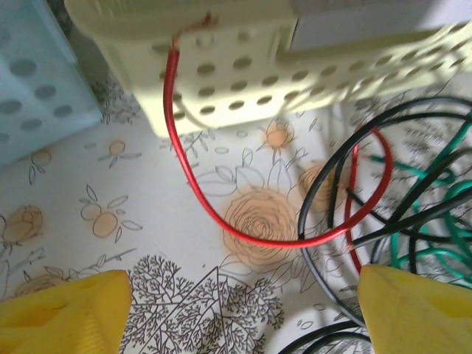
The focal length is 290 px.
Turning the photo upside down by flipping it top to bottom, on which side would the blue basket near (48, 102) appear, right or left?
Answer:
left
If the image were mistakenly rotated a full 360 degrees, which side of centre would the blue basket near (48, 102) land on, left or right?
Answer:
left
